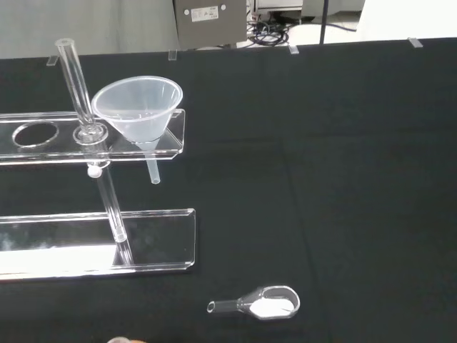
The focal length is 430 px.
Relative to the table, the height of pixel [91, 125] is 0.193m.
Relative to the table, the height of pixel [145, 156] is 0.177m.
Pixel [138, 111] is 0.195m above the table.
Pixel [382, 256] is 0.000m above the table.
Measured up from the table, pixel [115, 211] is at 0.061m.
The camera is 0.466m above the table.
